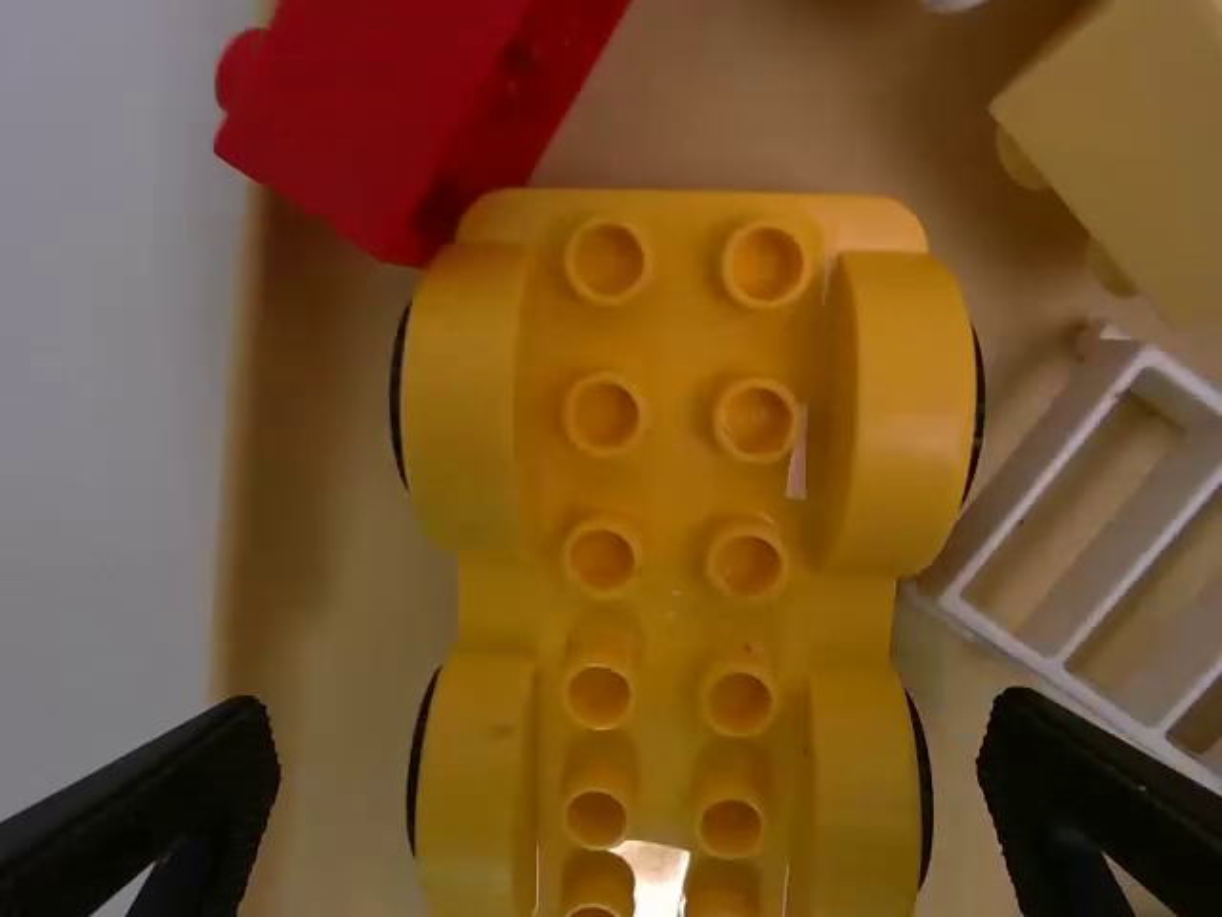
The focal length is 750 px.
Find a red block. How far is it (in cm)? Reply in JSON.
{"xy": [411, 115], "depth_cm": 7.0}
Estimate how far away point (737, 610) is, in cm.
8.4
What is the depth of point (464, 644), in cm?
8.8
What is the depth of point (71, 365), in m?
0.11
